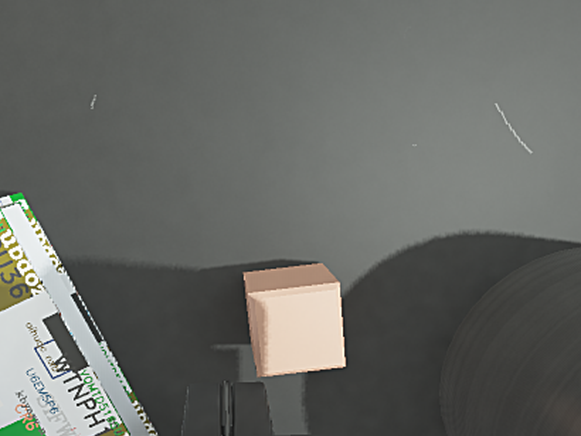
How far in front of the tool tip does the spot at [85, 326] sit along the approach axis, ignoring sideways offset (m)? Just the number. 0.013
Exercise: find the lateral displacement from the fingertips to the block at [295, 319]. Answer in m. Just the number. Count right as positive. 0.018
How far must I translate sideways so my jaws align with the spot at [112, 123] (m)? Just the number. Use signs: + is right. -0.033
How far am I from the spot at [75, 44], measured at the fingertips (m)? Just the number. 0.109
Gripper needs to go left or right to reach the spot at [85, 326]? left
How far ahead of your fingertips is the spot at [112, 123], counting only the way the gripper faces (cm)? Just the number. 1.5
